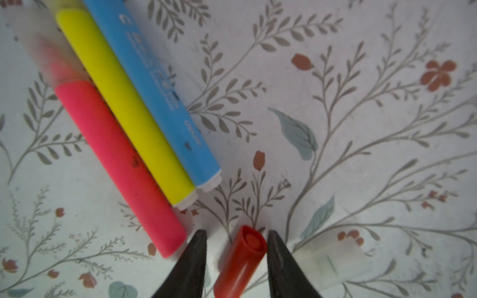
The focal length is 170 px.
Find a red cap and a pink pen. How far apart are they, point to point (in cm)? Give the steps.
Red cap: at (247, 251), depth ≈ 8.7 cm
Pink pen: at (50, 39), depth ≈ 8.6 cm
Offset in the image plane ≈ 14.5 cm
Depth offset = 8.7 - 8.6 = 0.1 cm
Distance = sqrt(offset in the image plane^2 + depth offset^2) = sqrt(14.5^2 + 0.1^2) = 14.5 cm
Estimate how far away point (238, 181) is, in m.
0.093
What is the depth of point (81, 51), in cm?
7.4
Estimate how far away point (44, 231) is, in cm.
10.6
